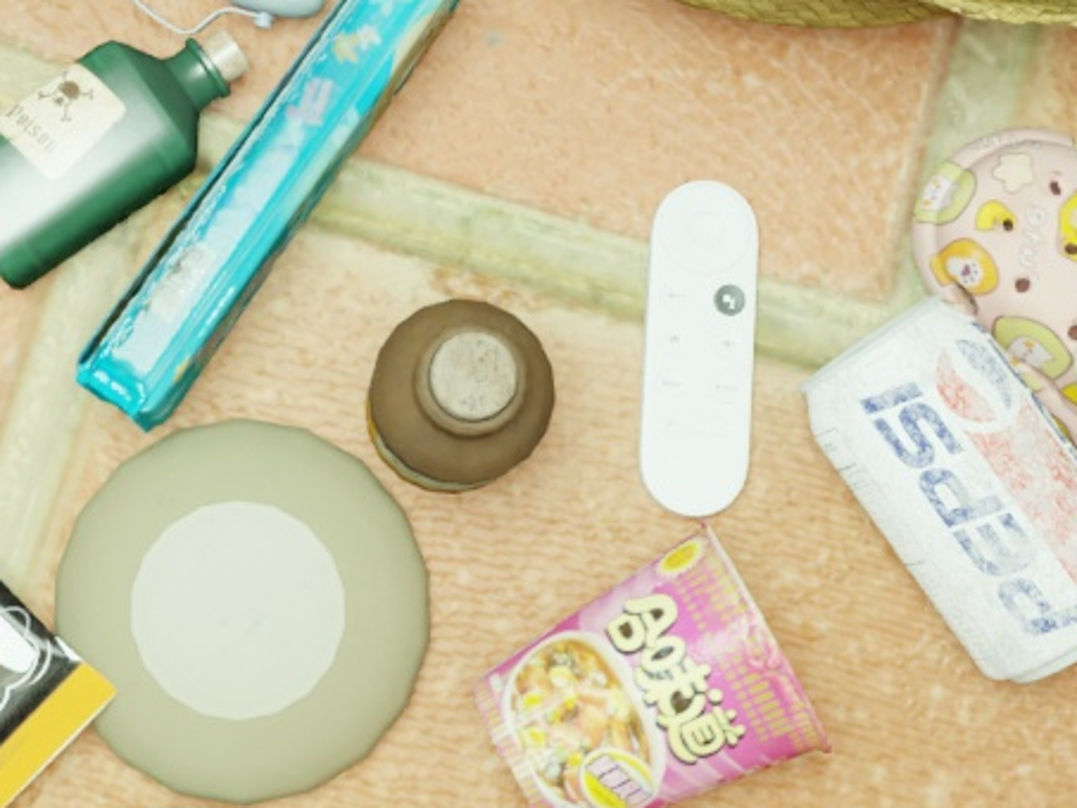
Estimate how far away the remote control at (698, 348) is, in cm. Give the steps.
Edges: (707, 180), (692, 517)
True size across the view ≈ 13.7 cm
Apparent size = √((707 − 692)² + (517 − 180)²) = 337 px
Focal length ≈ 2180 px
Depth = focal length × true size / apparent size = 2180 × 13.7 / 337 = 88.6 cm
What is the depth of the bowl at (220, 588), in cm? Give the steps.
Edges: (242, 420), (242, 805)
True size across the view ≈ 15.0 cm
Apparent size = 805 − 420 = 385 px
Depth = focal length × true size / apparent size = 2180 × 15.0 / 385 = 84.9 cm
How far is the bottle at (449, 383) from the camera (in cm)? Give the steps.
Edges: (460, 299), (460, 491)
True size across the view ≈ 7.2 cm
Apparent size = 491 − 299 = 192 px
Depth = focal length × true size / apparent size = 2180 × 7.2 / 192 = 81.8 cm
